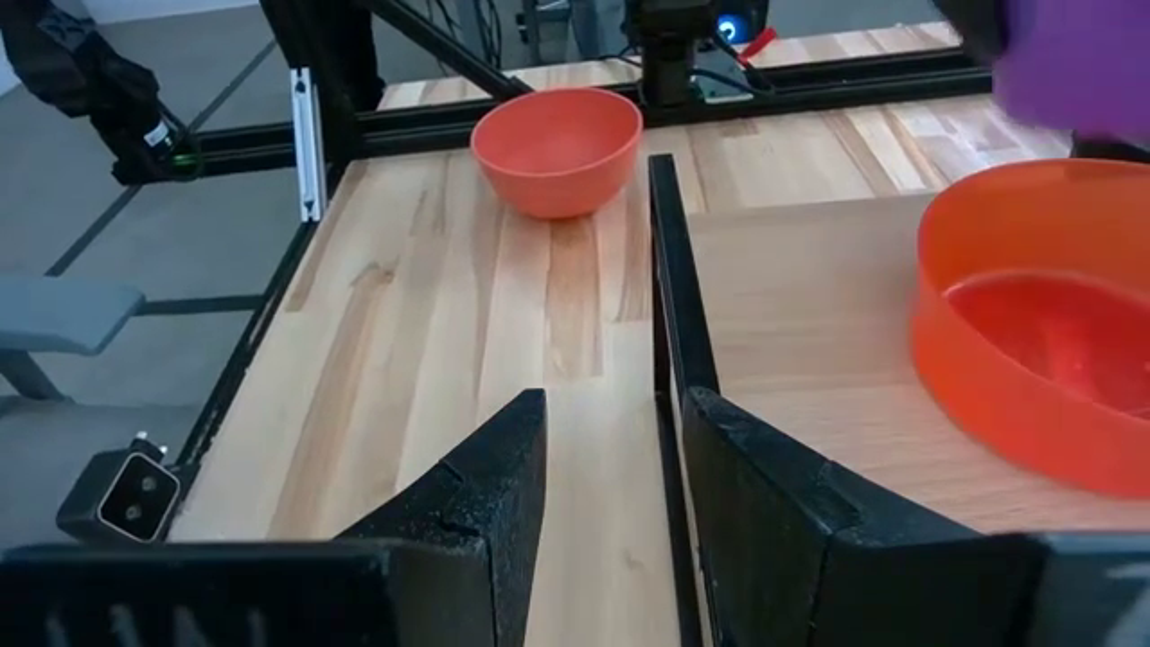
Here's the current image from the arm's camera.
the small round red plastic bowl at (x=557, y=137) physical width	14 centimetres
